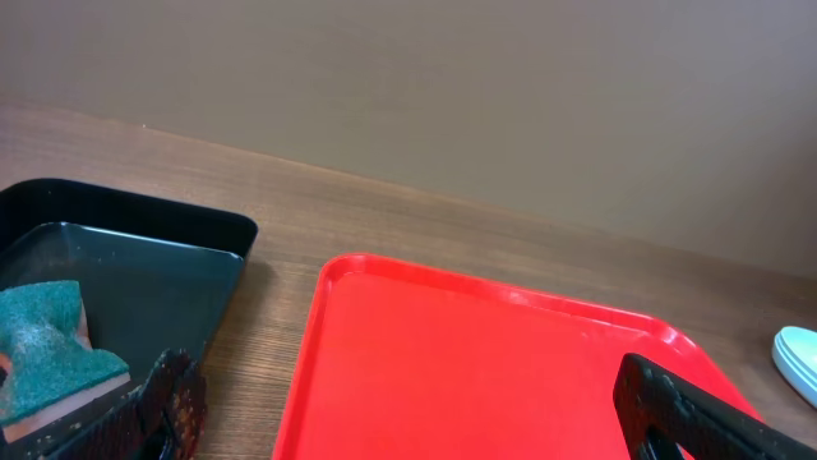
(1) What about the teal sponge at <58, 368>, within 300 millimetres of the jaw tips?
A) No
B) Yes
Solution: B
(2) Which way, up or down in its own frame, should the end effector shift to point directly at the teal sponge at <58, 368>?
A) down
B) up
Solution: A
